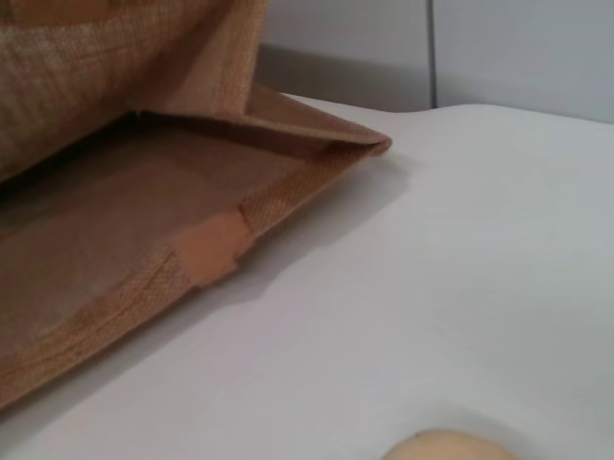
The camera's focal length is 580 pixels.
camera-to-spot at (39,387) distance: 0.260 m
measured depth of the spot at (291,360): 0.240 m
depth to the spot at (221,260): 0.283 m
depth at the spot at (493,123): 0.339 m
